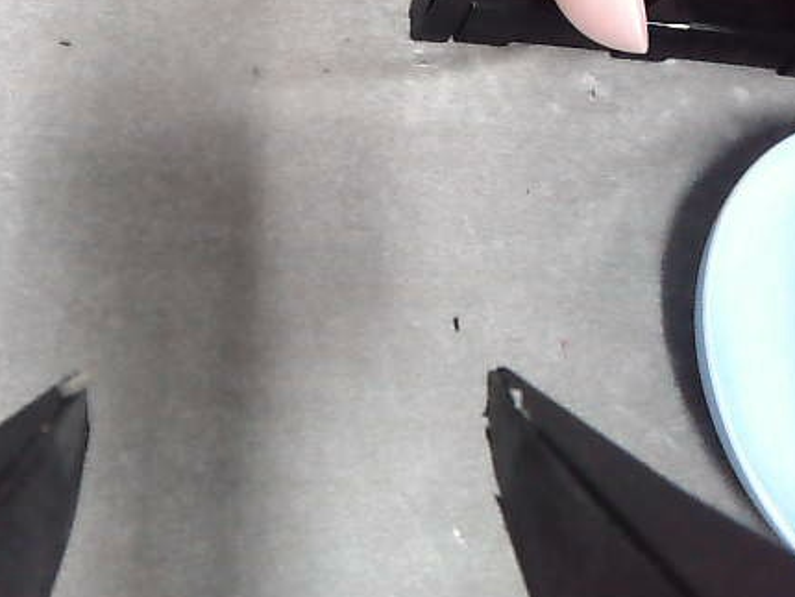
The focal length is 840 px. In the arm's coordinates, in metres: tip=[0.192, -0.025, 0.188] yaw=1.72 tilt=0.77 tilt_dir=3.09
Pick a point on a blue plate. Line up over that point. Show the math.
Blue plate: at (782, 280)
Where the gripper would land: (197, 483)
Offset right in the picture ≈ 0.235 m
Offset up in the picture ≈ 0.080 m
Picture right, in the arm's axes = (cos(yaw), sin(yaw)) = (cos(1.72), sin(1.72)) = (-0.149, 0.989)
Picture up, in the arm's axes = (-sin(yaw), cos(yaw)) = (-0.989, -0.149)
Move = offset right × picture right + offset up × picture up = 0.235 × (-0.149, 0.989) + 0.080 × (-0.989, -0.149) = (-0.114, 0.220) m
New position = tip + move = (0.192, -0.025) + (-0.114, 0.220) = (0.078, 0.195) m
Distance to move = √((-0.114)² + 0.220²) = 0.248 m
Lined up before the move (within 0.02 m)? 0.248 ≥ 0.02, so no
